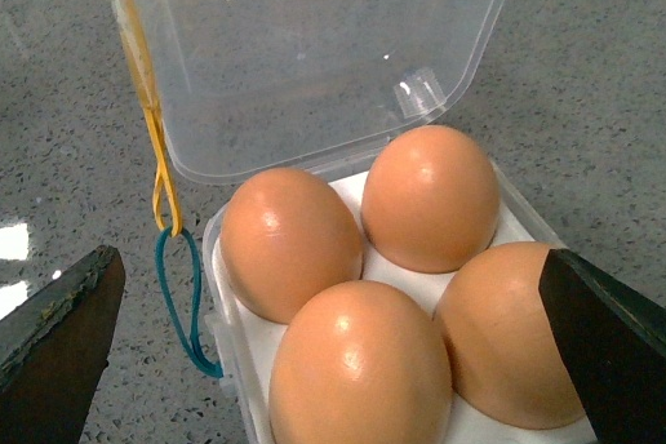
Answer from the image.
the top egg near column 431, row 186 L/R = right
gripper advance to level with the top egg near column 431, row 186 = 2 inches
